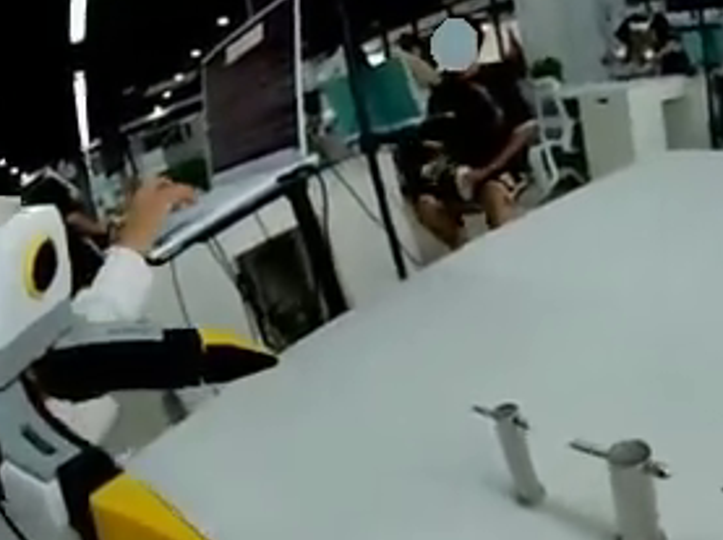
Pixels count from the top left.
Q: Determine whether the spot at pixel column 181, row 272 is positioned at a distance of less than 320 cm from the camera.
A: Yes
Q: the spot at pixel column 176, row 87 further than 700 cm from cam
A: No
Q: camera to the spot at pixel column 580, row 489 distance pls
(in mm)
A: 274 mm
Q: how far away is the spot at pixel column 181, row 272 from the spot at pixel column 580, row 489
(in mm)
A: 1826 mm
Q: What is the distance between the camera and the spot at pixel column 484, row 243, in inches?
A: 29.7 in
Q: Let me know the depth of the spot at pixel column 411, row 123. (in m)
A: 1.893 m
